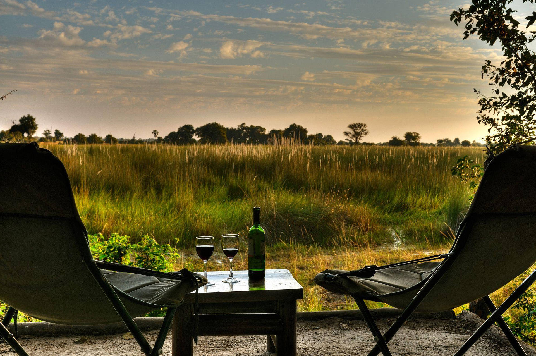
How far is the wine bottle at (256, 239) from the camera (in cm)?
167.6
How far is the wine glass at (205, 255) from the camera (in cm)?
167.4
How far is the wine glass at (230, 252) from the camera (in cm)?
170.7
